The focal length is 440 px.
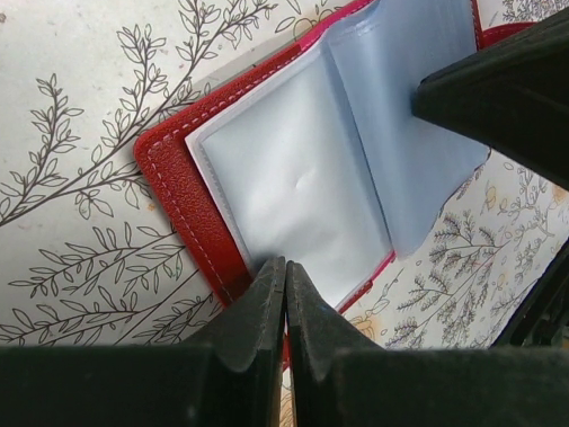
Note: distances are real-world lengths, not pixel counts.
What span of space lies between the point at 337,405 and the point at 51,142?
96mm

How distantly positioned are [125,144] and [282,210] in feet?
0.178

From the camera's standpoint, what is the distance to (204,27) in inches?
4.70

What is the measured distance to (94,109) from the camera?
0.350 feet

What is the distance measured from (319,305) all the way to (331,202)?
0.066 meters

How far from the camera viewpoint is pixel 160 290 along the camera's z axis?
13.0cm

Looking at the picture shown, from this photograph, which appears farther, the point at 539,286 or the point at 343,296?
the point at 539,286

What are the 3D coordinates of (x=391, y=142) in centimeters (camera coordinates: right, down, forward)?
(4.0, -2.7, 16.6)

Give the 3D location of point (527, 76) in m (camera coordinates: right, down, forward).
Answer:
(0.076, -0.043, 0.136)

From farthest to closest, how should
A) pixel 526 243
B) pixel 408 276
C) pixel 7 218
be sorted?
pixel 526 243
pixel 408 276
pixel 7 218

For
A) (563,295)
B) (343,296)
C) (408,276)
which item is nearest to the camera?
(343,296)

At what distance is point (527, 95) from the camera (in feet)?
0.455

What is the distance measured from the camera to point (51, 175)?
0.104 meters

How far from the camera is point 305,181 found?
0.493ft

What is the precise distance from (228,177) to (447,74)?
8.7 cm

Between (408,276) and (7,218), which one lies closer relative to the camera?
(7,218)

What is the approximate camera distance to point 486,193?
242 millimetres

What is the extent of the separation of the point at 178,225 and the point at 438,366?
0.101 metres

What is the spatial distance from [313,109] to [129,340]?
3.60 inches

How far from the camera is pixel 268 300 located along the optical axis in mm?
104

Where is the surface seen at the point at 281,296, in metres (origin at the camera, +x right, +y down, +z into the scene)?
(-0.001, 0.021, 0.109)

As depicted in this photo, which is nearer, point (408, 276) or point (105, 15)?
point (105, 15)

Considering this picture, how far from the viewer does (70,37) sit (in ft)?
0.328
